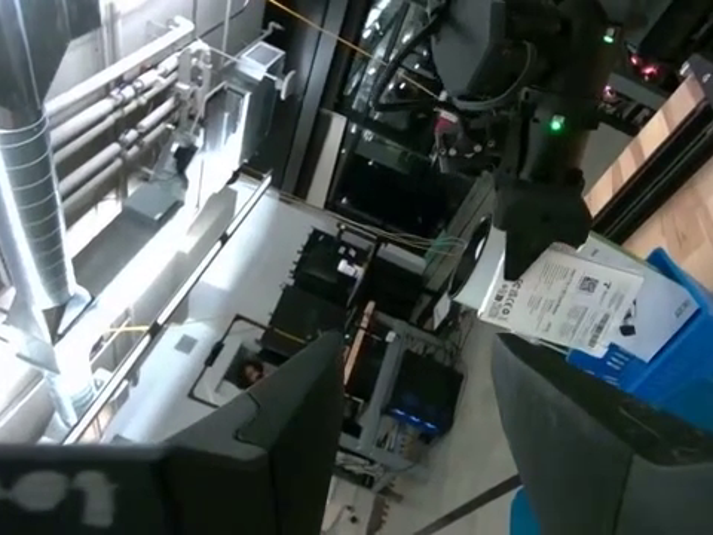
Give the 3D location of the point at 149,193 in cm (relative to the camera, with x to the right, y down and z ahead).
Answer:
(-174.3, -61.9, 412.3)

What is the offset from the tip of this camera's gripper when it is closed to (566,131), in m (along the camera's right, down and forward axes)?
(0.134, -0.116, 0.225)

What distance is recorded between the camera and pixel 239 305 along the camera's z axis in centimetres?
467.5

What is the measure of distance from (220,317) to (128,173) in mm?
1498

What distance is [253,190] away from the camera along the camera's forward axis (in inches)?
209.40

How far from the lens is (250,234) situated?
5.08m

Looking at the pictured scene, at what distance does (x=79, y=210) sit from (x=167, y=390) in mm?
1667

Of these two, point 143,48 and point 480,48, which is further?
point 143,48

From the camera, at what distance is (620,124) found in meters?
2.39

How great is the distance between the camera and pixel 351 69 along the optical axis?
484.5cm

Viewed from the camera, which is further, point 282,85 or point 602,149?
point 282,85

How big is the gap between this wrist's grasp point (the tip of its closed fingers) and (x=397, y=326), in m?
4.18

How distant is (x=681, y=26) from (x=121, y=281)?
3.92 metres

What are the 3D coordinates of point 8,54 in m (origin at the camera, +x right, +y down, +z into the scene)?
(-1.350, -0.827, 1.915)

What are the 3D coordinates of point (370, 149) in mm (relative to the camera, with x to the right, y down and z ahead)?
(155, -1254, 5124)

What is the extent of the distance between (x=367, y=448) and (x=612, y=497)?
12.165ft

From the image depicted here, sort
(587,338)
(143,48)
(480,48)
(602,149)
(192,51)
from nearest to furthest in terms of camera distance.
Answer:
(480,48) < (587,338) < (602,149) < (143,48) < (192,51)

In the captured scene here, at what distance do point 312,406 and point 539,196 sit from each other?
27.0cm

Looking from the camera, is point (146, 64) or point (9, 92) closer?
point (9, 92)

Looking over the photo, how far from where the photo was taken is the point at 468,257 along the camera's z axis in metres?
0.56

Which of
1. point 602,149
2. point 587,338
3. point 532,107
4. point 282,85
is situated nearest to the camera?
point 532,107

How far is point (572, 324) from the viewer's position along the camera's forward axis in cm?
43.1

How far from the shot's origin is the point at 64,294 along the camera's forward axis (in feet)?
10.35

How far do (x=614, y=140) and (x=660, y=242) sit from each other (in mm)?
2556

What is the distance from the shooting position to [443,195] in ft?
16.87

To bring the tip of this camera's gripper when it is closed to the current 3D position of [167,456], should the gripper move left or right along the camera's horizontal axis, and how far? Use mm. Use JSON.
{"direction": "left", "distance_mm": 29}

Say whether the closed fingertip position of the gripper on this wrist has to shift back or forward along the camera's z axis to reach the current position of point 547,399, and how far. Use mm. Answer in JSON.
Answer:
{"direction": "back", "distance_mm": 31}
